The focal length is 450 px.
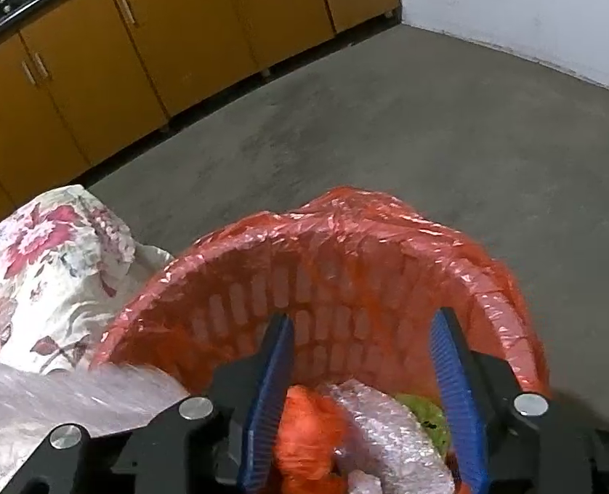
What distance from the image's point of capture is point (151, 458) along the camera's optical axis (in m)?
0.070

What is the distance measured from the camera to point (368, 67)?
1637 mm

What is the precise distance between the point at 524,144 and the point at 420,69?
2.045ft

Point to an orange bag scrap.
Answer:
(307, 455)

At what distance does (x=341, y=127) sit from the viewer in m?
1.384

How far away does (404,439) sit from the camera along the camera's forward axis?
361mm

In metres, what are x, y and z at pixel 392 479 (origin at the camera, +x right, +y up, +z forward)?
(0.073, -0.213, 0.363)

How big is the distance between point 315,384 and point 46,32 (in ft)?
5.103

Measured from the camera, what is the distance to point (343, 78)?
1630 millimetres

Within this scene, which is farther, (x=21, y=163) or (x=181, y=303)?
(x=21, y=163)

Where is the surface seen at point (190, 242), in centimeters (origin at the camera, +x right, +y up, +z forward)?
(-31.8, 1.0, 122.0)

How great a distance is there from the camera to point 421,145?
1187 mm

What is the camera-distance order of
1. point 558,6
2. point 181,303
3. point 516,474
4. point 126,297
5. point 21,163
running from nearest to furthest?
point 516,474
point 181,303
point 126,297
point 558,6
point 21,163

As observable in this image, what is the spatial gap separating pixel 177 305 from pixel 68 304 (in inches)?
4.65

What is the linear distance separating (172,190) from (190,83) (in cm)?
49.3

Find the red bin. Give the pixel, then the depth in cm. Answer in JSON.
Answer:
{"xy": [335, 245], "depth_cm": 31.6}

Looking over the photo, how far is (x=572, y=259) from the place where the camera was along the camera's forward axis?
2.535ft

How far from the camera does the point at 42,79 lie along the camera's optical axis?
53.75 inches

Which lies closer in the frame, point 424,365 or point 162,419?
point 162,419
